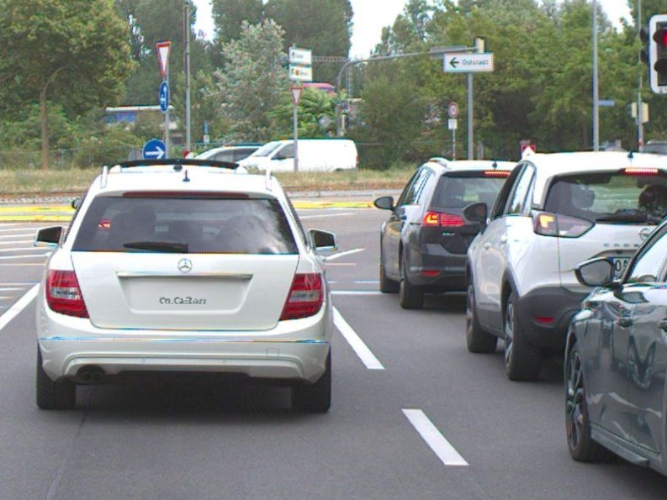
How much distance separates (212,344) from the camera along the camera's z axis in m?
16.3

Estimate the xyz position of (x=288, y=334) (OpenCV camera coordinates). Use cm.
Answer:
(-26, 48, 1635)

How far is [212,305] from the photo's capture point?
16.3 m

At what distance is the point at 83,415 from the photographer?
1678cm

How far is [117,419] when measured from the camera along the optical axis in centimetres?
1658

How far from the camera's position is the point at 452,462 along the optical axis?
1482 cm

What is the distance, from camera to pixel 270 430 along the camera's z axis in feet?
53.6

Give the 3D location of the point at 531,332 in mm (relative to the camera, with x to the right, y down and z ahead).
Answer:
(1385, 573, 20271)

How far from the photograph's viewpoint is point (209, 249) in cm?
1640

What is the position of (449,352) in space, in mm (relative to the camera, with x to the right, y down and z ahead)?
(900, 792, 22410)

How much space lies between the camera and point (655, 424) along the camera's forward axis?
1333 cm

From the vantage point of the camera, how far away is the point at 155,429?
16246 mm
